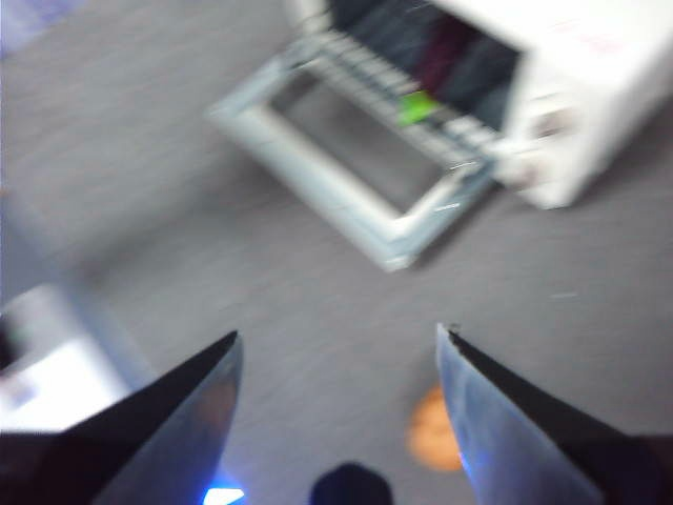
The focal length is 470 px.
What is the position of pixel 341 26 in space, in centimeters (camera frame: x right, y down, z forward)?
(-0.4, -26.0, 55.2)

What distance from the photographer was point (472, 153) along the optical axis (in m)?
0.493

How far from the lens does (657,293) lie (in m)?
0.454

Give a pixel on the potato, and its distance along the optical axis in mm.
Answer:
[434, 432], 386 mm

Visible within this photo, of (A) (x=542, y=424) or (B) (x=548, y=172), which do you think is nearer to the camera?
(A) (x=542, y=424)

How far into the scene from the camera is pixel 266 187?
555mm

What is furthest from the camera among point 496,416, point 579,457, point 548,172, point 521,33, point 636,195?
point 636,195

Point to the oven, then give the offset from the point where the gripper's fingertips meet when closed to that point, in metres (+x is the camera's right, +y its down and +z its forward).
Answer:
(548, 95), offset (0.152, -0.143, 0.223)

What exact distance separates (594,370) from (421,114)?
30.6 cm

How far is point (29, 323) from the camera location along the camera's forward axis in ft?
1.723

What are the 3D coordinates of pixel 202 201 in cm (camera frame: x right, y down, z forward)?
(-16.7, -5.8, 55.7)

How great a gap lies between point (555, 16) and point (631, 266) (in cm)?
26.1

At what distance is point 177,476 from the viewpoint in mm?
90

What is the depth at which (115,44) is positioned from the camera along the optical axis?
0.667 m

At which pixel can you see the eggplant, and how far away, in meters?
[420, 105], 0.509 meters

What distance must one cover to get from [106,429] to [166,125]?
1.935 feet

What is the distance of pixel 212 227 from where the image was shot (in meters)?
0.542

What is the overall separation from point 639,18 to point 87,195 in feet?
1.907

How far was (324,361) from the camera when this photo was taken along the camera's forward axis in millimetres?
470
